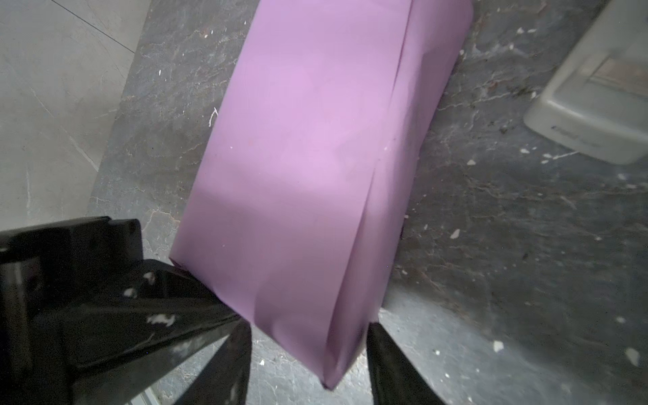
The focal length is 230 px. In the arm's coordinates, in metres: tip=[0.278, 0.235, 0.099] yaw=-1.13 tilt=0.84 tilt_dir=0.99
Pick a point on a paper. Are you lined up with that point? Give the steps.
Paper: at (287, 238)
Going straight down, the gripper lands at: (310, 331)
Gap right in the picture ≈ -0.012 m
Gap up in the picture ≈ 0.037 m
Picture right, in the arm's axes = (cos(yaw), sin(yaw)) = (cos(-1.13), sin(-1.13)) = (0.427, -0.904)
Picture up, in the arm's axes = (-sin(yaw), cos(yaw)) = (0.904, 0.427)
Move = gap right * picture right + gap up * picture up = -0.012 * (0.427, -0.904) + 0.037 * (0.904, 0.427) = (0.028, 0.027) m
Target = tip + move = (0.278, 0.235) + (0.028, 0.027) = (0.306, 0.262) m
Length of the move = sqrt(0.028^2 + 0.027^2) = 0.039 m
Lined up (within 0.02 m)? 0.039 >= 0.02, so no
